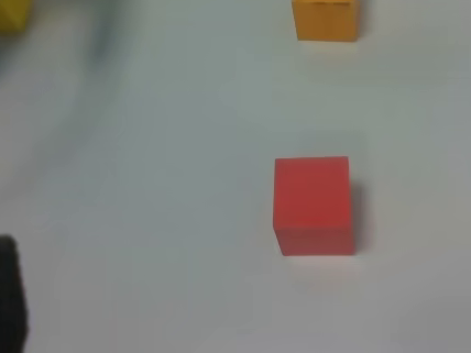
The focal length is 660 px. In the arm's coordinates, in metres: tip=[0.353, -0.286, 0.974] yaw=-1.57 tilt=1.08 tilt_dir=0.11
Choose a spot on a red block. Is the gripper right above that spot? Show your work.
Red block: at (314, 205)
Where the gripper would land: below the image
Error right in the image ≈ -0.001 m
Error up in the image ≈ 0.123 m
Image right, in the arm's axes = (cos(yaw), sin(yaw)) = (cos(-1.57), sin(-1.57)) = (0.001, -1.000)
Image up, in the arm's axes = (-sin(yaw), cos(yaw)) = (1.000, 0.001)
Move = error right * image right + error up * image up = -0.001 * (0.001, -1.000) + 0.123 * (1.000, 0.001) = (0.123, 0.001) m
Target = tip + move = (0.353, -0.286) + (0.123, 0.001) = (0.476, -0.285) m
Length of the move = sqrt(0.123^2 + 0.001^2) = 0.123 m
Lined up (within 0.02 m)? 0.123 >= 0.02, so no
